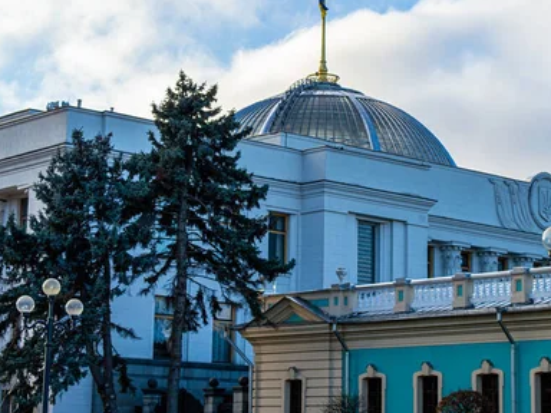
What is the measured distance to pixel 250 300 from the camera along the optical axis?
125 feet

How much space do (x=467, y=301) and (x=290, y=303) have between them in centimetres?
632

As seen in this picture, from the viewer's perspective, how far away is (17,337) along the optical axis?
39.4 metres

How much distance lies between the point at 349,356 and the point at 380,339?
52.0 inches

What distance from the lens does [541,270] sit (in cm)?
3046

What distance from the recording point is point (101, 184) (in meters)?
39.1

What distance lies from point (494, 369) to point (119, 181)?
538 inches

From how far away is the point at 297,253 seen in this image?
174ft

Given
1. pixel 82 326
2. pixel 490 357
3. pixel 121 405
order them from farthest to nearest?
pixel 121 405 > pixel 82 326 > pixel 490 357

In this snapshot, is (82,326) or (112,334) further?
(112,334)

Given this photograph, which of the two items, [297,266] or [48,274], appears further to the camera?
[297,266]

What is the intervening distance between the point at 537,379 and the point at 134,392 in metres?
16.4

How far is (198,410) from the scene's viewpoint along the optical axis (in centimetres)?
4777

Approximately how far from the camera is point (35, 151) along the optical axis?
4827 centimetres

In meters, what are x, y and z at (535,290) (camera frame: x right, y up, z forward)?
(6.26, -2.02, 30.87)

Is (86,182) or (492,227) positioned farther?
(492,227)

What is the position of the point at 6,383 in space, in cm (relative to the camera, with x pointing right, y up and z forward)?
(-812, -535, 3912)

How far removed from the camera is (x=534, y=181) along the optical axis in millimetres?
63608

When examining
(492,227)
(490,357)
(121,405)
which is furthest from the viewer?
(492,227)

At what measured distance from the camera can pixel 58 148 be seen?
4700 cm

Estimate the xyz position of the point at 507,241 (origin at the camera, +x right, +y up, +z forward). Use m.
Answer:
(11.21, -1.70, 62.16)

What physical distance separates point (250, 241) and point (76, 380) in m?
6.67

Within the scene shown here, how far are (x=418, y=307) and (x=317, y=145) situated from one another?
2417cm
